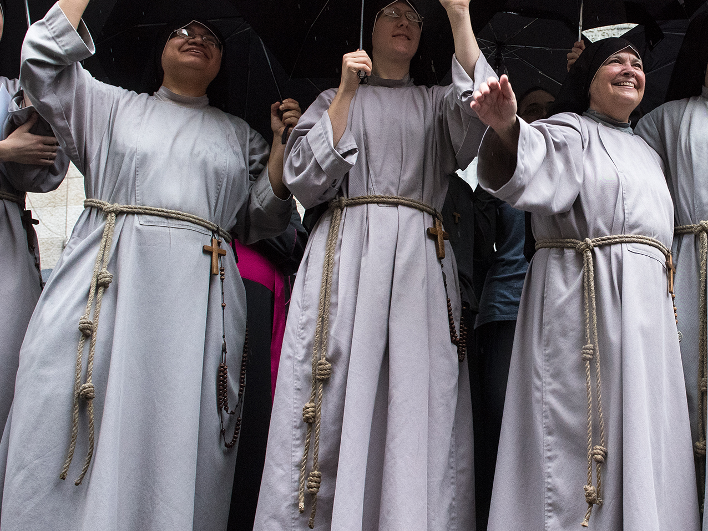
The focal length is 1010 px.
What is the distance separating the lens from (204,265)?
11.9 ft

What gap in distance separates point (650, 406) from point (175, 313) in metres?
1.60

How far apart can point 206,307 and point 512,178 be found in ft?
3.85

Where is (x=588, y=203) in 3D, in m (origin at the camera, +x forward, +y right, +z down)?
(3.35, 0.80, -0.21)

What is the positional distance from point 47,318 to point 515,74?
2563mm

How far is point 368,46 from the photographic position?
395cm

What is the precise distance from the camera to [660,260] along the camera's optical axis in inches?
132

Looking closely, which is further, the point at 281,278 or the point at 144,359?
the point at 281,278

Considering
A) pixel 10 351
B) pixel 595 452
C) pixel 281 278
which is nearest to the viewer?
pixel 595 452

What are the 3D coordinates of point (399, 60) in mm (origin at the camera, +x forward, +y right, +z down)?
(3749, 169, -770)

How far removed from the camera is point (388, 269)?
11.2 feet

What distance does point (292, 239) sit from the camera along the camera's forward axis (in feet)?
15.7

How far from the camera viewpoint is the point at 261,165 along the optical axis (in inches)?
154

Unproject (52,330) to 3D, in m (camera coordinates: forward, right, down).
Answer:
(3.42, -0.97, 0.21)

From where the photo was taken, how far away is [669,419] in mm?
3180

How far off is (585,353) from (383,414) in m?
0.69

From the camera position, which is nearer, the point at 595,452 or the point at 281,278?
the point at 595,452

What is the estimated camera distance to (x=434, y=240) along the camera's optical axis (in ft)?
11.5

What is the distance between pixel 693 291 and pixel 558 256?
497 millimetres

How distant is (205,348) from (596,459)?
54.6 inches

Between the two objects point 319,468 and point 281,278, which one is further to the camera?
point 281,278

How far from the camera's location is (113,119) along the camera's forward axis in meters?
3.68

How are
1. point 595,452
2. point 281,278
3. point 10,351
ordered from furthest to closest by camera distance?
1. point 281,278
2. point 10,351
3. point 595,452
